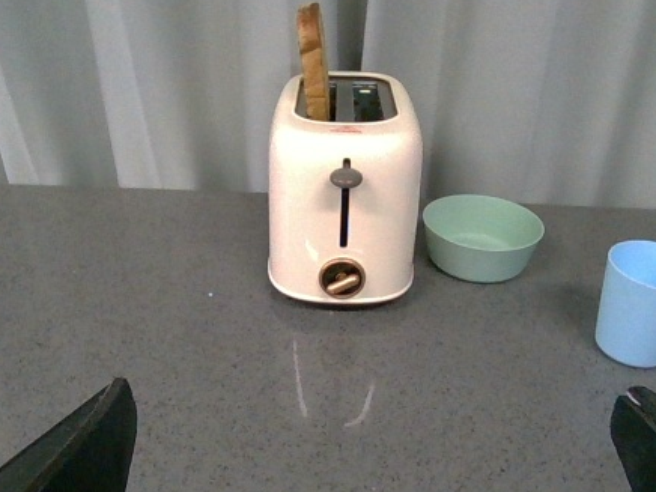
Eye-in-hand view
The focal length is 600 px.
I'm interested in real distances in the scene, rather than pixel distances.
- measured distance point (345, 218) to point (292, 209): 4 centimetres
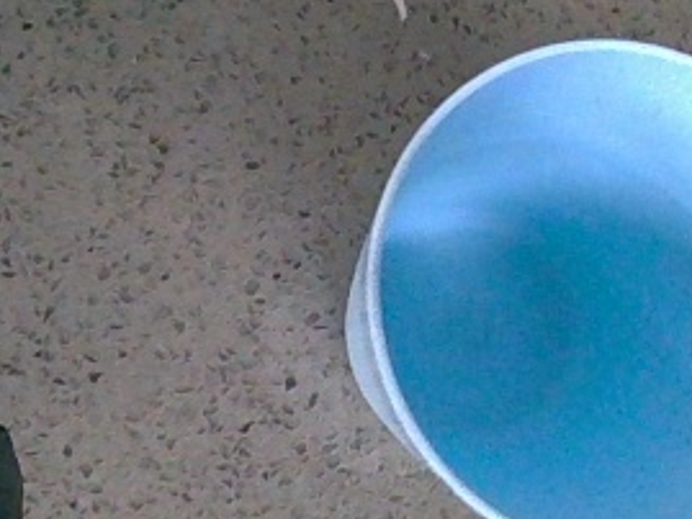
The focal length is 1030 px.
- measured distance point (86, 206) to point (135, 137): 2 centimetres
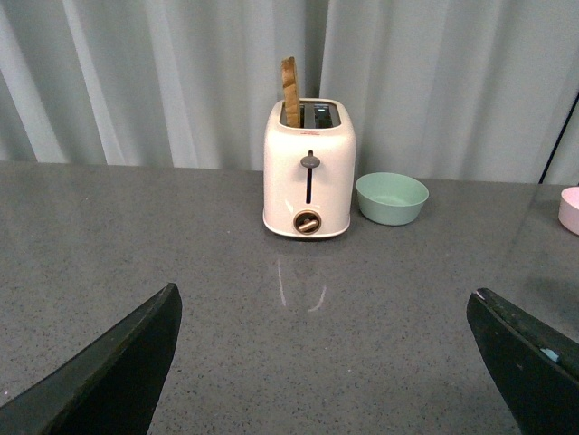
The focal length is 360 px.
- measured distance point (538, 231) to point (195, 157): 64 centimetres
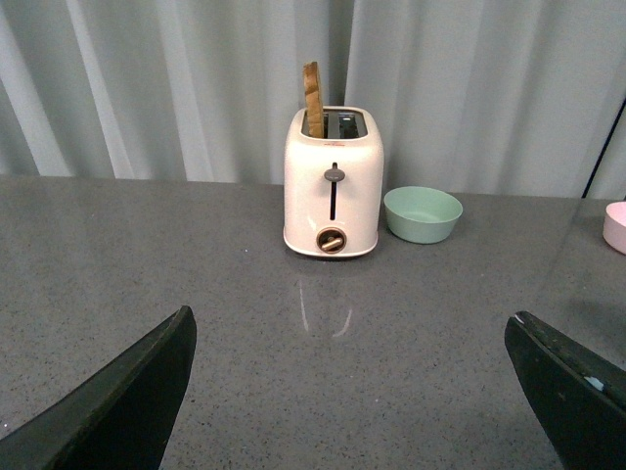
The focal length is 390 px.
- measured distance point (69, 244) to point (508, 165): 76 centimetres
